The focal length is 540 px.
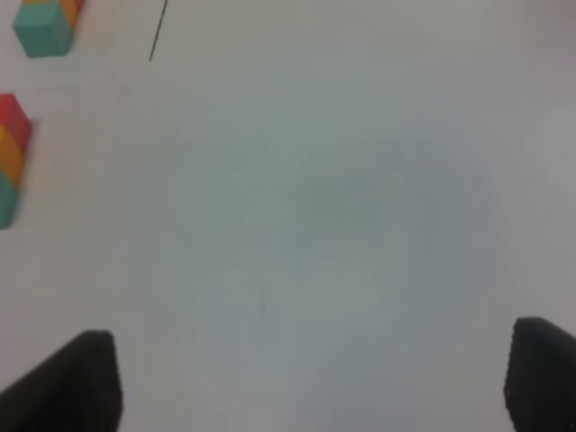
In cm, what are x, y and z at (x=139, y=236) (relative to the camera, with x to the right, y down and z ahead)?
(-11.6, 1.3, 42.9)

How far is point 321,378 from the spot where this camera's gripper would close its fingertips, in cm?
24.1

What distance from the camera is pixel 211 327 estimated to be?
0.376 m

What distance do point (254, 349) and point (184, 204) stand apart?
5.63 inches

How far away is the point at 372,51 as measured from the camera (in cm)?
55.6

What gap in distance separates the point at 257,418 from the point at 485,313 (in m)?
0.167

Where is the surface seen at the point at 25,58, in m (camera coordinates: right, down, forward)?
(-0.275, -0.169, 0.578)

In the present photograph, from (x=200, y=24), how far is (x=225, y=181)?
0.234 metres

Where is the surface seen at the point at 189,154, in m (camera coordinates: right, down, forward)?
(-0.086, -0.058, 0.481)

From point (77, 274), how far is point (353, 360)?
21.4cm

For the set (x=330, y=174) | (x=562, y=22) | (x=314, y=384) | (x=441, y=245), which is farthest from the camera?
(x=562, y=22)

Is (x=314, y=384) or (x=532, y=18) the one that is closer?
(x=314, y=384)

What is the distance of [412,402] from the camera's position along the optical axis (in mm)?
336

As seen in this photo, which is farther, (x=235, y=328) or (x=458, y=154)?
(x=458, y=154)

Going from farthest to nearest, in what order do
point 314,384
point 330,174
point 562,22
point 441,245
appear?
point 562,22 > point 330,174 > point 441,245 > point 314,384

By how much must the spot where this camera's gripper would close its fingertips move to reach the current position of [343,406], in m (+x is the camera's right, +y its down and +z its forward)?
(0.031, 0.085, 0.218)

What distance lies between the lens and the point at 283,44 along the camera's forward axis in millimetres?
572

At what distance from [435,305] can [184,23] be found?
1.370ft

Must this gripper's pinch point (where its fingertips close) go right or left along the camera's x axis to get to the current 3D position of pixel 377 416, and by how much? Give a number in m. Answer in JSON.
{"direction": "right", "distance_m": 0.051}

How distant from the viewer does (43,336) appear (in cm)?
38.0

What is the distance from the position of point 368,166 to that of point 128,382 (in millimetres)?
253

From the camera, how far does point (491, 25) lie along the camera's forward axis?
0.569 metres

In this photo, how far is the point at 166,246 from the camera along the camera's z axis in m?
0.421

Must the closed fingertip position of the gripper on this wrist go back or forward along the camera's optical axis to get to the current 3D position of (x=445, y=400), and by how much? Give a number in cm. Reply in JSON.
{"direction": "forward", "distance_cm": 21.6}

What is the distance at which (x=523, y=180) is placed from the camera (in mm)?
439

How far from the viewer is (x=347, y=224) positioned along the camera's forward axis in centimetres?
42.4

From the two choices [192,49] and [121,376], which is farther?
[192,49]
